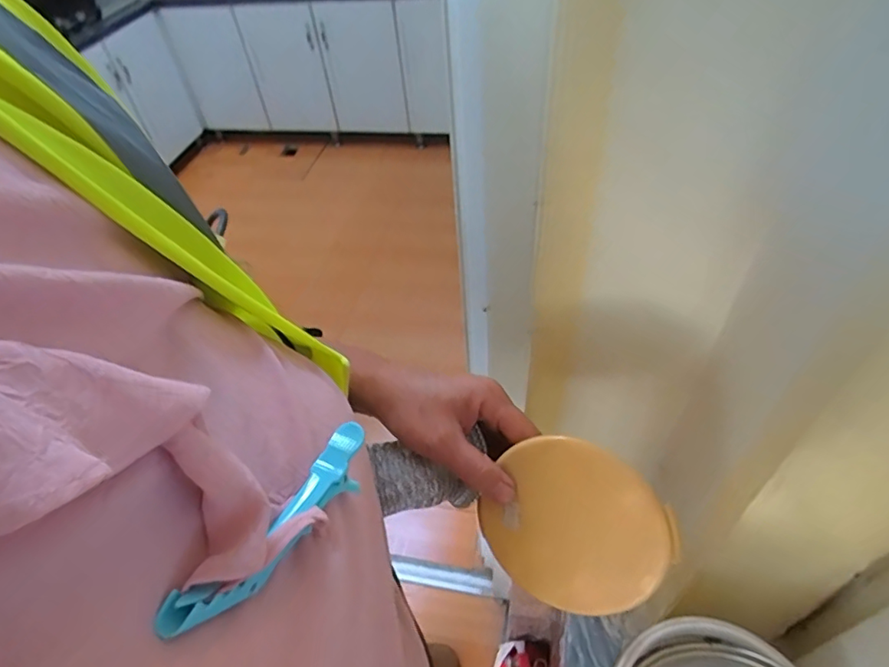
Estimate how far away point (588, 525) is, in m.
0.347
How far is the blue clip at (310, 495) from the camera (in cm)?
21.3
